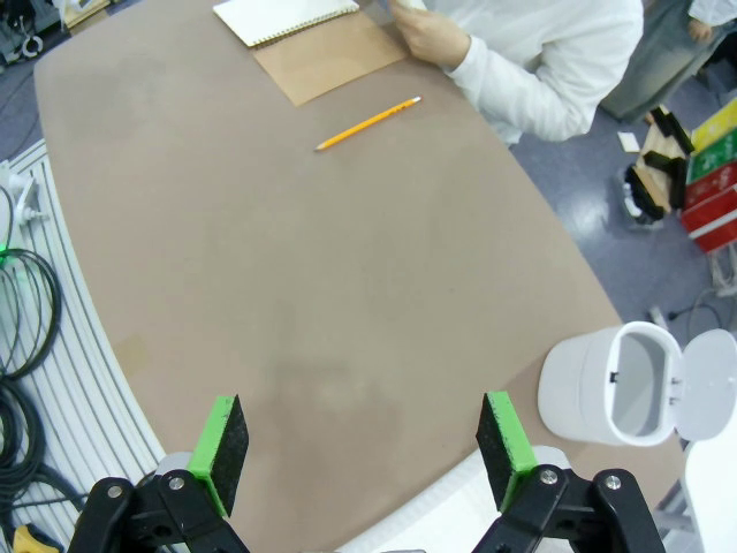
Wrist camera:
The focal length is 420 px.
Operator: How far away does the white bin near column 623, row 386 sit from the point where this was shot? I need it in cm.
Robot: around 47cm
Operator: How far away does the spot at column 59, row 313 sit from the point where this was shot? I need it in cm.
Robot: around 55cm
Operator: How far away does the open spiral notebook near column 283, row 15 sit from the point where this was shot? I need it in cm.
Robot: around 57cm
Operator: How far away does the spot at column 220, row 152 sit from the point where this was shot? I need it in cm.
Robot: around 50cm
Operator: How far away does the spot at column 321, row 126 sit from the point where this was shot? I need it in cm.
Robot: around 53cm
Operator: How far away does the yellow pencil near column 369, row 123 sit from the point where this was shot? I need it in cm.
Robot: around 54cm
